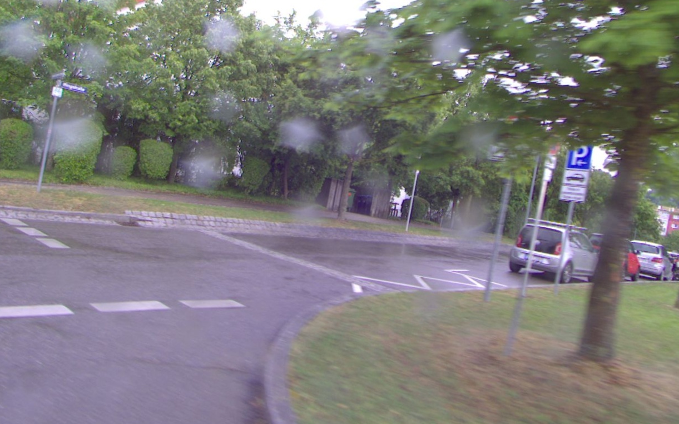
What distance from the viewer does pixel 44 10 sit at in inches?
790

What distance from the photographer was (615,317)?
5.33 meters

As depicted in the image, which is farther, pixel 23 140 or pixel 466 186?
pixel 466 186

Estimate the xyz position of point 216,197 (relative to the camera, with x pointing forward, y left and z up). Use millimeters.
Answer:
(21271, 4819, 548)

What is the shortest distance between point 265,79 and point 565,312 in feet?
52.3

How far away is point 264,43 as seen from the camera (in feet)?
18.8

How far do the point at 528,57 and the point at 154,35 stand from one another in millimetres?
18149

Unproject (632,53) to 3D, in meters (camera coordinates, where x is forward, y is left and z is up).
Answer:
(2.57, -1.38, 0.72)

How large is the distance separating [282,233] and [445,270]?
4.68m

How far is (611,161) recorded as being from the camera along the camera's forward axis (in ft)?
23.9

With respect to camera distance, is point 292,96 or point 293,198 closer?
point 292,96

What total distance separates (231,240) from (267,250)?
0.96 m

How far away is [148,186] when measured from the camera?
764 inches

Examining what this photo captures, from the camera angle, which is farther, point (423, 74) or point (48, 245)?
point (48, 245)

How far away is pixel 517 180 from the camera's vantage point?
866 cm

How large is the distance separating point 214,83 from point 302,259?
33.7 ft

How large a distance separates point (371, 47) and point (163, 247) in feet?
20.9

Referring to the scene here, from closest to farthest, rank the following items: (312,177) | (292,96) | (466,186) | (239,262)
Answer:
(239,262), (292,96), (466,186), (312,177)

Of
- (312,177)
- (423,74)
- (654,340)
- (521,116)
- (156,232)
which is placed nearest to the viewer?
(521,116)

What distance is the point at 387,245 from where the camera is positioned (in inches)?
683

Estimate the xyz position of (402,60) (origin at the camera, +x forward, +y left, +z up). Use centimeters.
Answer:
(500, -58, 134)

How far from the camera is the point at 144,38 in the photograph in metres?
21.3

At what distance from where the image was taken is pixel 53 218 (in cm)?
1118
